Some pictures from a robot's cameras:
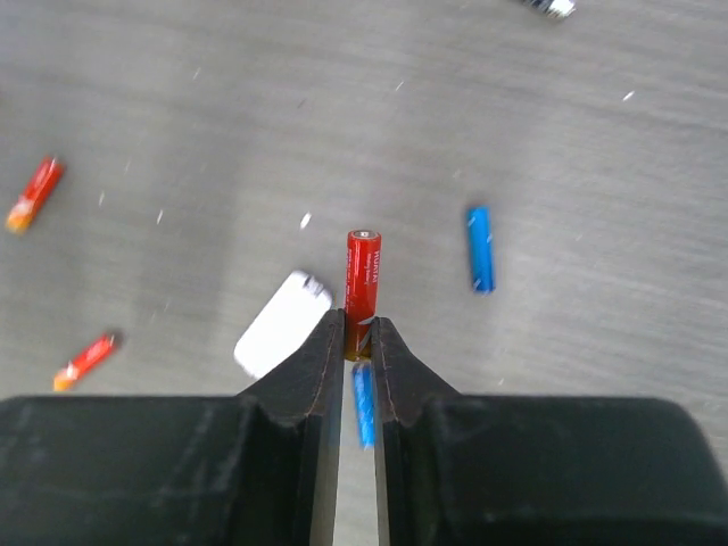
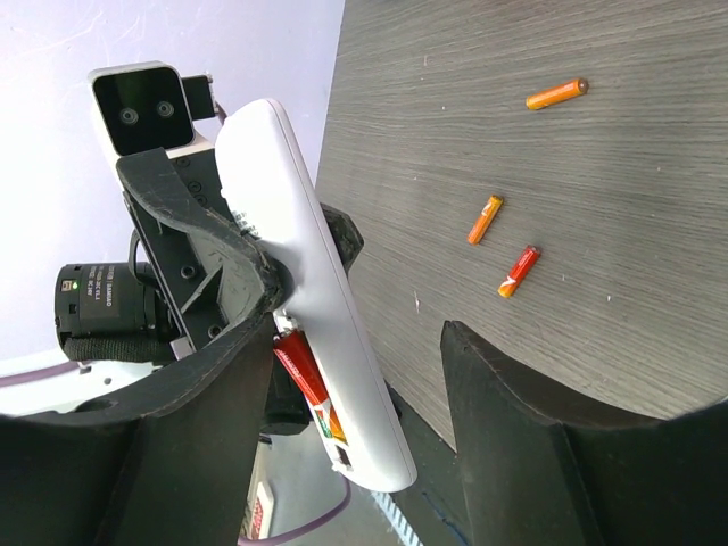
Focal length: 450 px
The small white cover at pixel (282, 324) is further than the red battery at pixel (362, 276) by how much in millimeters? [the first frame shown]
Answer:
The small white cover at pixel (282, 324) is more remote from the camera than the red battery at pixel (362, 276) by 102 mm.
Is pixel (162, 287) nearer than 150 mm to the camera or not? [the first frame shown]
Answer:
No.
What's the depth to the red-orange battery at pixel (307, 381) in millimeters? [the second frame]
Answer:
From where the picture was taken, the red-orange battery at pixel (307, 381) is about 150 mm away.
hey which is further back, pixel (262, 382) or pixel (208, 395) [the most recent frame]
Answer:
In terms of distance to the camera, between pixel (262, 382) and pixel (208, 395) the larger belongs to pixel (262, 382).
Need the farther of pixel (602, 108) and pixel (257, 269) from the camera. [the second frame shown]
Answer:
Checking pixel (602, 108) against pixel (257, 269), the farther from the camera turns out to be pixel (602, 108).
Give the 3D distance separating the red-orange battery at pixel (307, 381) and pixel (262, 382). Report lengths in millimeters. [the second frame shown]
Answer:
The red-orange battery at pixel (307, 381) and pixel (262, 382) are 24 mm apart.
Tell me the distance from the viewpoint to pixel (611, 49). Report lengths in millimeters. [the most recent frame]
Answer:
Seen from the camera, pixel (611, 49) lies at a depth of 271 mm.
